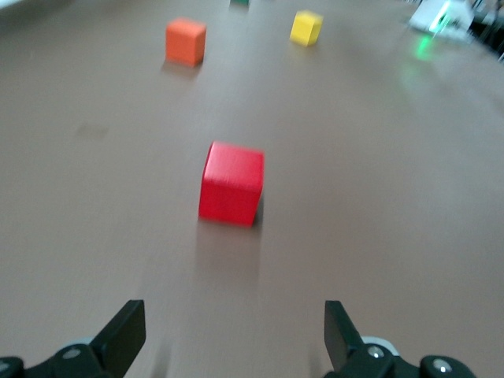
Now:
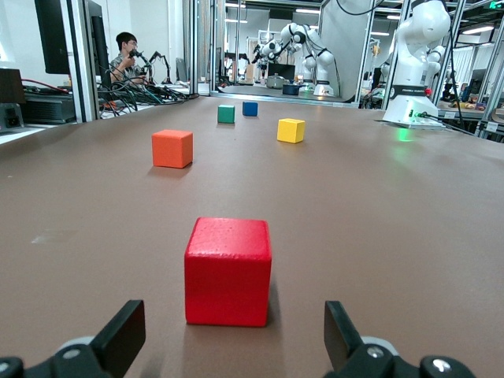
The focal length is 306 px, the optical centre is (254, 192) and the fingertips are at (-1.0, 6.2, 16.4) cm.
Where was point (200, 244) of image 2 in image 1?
[213, 170]
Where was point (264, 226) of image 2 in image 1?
[261, 158]
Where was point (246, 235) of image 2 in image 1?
[246, 166]
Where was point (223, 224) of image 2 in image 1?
[230, 152]
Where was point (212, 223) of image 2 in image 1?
[222, 150]
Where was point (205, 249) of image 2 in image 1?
[216, 175]
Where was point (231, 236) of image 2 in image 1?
[235, 165]
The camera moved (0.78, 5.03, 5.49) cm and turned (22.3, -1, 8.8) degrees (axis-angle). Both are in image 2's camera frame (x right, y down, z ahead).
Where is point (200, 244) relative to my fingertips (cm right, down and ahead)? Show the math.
Same point in image 1: (213, 170)
Lens distortion: small
With the camera's turn undone = (213, 170) rotated by (-22.3, 1, -8.8) degrees = (223, 299)
Disparity in y = 299 - 244 = 55 px
Pixels from centre = 299 - 192 = 107 px
Depth = (focal length × move down - pixels from centre × move ahead) / disparity = (306 × 5.03 - 107 × 5.49) / 55 = (1539.18 - 587.43) / 55 = 951.75 / 55 = 17.3 cm
Right of the camera = (x - centre x) × depth / focal length = (200 - 254) × 17.3 / 306 = -3.1 cm
Down from the camera = (y - centre y) × depth / focal length = (244 - 192) × 17.3 / 306 = 2.9 cm
From the fingertips = (right, down, depth) - fingertips = (-3.1, 2.9, 17.3) - (-1.0, 6.2, 16.4) = (-2.1, -3.3, 0.9) cm
If I closed now, would that point be between the fingertips? no
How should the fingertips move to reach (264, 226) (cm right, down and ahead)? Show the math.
Same point in image 1: (261, 158)
Lens distortion: small
With the camera's turn undone = (261, 158) rotated by (-22.3, 1, -8.8) degrees = (271, 278)
Disparity in y = 278 - 226 = 52 px
Pixels from centre = 278 - 192 = 86 px
Depth = (focal length × move down - pixels from centre × move ahead) / disparity = (306 × 5.03 - 86 × 5.49) / 52 = (1539.18 - 472.14) / 52 = 1067.04 / 52 = 20.5 cm
Right of the camera = (x - centre x) × depth / focal length = (264 - 254) × 20.5 / 306 = 0.7 cm
Down from the camera = (y - centre y) × depth / focal length = (226 - 192) × 20.5 / 306 = 2.3 cm
From the fingertips = (right, down, depth) - fingertips = (0.7, 2.3, 20.5) - (-1.0, 6.2, 16.4) = (1.7, -3.9, 4.1) cm
If I closed now, would that point be between the fingertips? no
